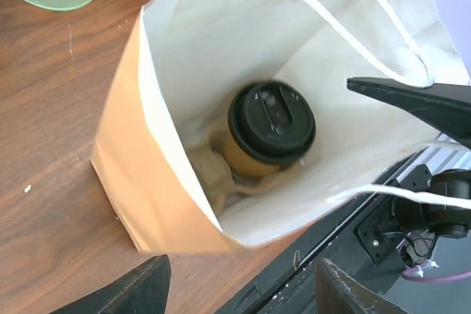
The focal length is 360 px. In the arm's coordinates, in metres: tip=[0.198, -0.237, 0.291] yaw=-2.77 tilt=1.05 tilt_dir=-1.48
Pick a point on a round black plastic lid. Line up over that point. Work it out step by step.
Round black plastic lid: pixel (271, 127)
Going straight down, the gripper lands at: (138, 258)
Error right in the picture ≈ 0.094 m
Error up in the picture ≈ 0.122 m
Picture right, in the arm's axes = (cos(yaw), sin(yaw)) = (cos(-2.77), sin(-2.77)) = (-0.932, -0.363)
Picture up, in the arm's axes = (-sin(yaw), cos(yaw)) = (0.363, -0.932)
Move = error right * picture right + error up * picture up = 0.094 * (-0.932, -0.363) + 0.122 * (0.363, -0.932) = (-0.043, -0.148) m
New position = tip + move = (0.198, -0.237) + (-0.043, -0.148) = (0.155, -0.385) m
Length of the move = sqrt((-0.043)^2 + (-0.148)^2) = 0.154 m
Lined up before the move (within 0.02 m)? 0.154 >= 0.02, so no
